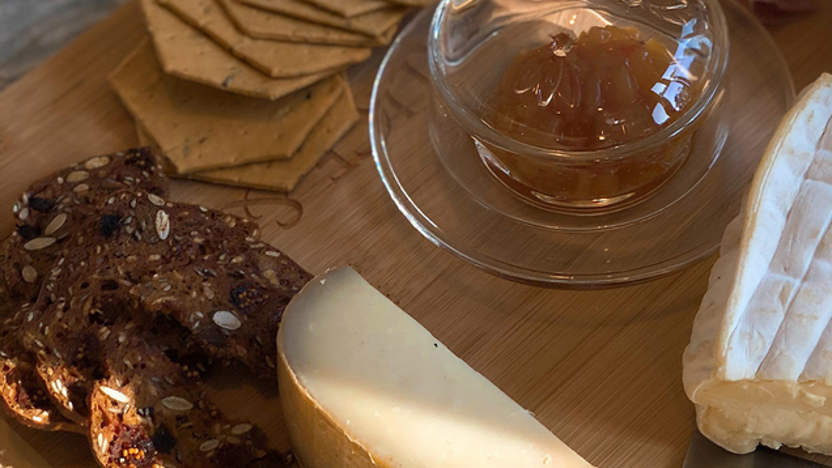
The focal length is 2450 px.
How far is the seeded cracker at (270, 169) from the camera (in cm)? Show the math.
Edge pixels: (187, 176), (348, 85)
True span ≈ 4.8 cm
Span in the image = √((348 - 187)² + (176 - 85)²) = 185 px
Depth = focal length · true span / span in the image = 2450 · 4.8 / 185 = 63.6 cm
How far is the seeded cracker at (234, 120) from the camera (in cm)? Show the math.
Edge pixels: (109, 77), (322, 117)
True span ≈ 5.7 cm
Span in the image = √((322 - 109)² + (117 - 77)²) = 217 px
Depth = focal length · true span / span in the image = 2450 · 5.7 / 217 = 64.4 cm
